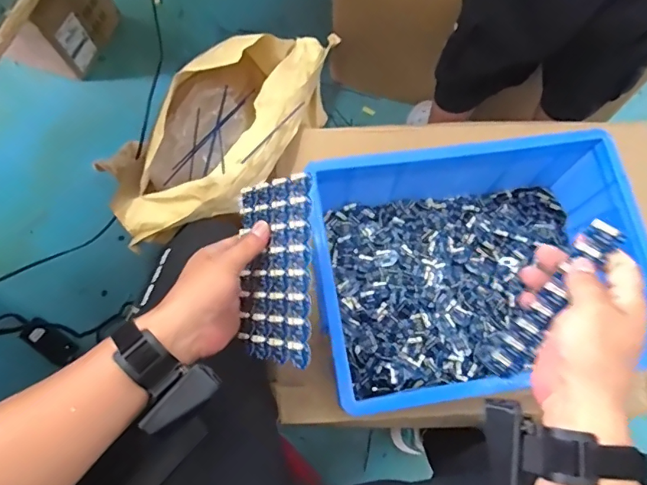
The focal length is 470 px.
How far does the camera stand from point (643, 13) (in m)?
0.625

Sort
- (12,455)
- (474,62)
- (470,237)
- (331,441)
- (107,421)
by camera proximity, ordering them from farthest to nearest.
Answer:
(331,441), (474,62), (470,237), (107,421), (12,455)

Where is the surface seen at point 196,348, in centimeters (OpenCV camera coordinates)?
(-11.6, 9.7, 42.6)

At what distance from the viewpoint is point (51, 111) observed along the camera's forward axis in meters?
1.168

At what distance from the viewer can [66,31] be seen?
1.116m

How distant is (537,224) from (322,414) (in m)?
0.418

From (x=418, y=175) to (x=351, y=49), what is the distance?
0.636m

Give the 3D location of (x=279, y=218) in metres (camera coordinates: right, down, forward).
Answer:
(-0.042, -0.022, 0.449)

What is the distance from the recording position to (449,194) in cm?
68.3

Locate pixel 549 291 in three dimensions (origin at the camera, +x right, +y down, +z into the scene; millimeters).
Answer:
(196, 43, 399)

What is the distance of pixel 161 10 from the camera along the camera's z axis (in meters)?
1.324

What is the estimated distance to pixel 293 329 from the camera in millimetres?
419

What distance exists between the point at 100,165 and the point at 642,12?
39.52 inches

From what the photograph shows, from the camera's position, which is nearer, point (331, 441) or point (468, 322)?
point (468, 322)

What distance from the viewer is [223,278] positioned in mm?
432

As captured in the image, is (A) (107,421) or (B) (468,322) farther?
(B) (468,322)

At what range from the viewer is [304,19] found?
1.292 metres

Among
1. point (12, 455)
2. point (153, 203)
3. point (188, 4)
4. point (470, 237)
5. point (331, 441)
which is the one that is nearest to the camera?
point (12, 455)

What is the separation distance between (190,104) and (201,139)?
0.175ft

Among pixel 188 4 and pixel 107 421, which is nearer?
pixel 107 421

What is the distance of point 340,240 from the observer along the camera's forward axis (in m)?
0.651

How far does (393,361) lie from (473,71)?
557 millimetres

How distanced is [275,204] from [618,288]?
11.84 inches
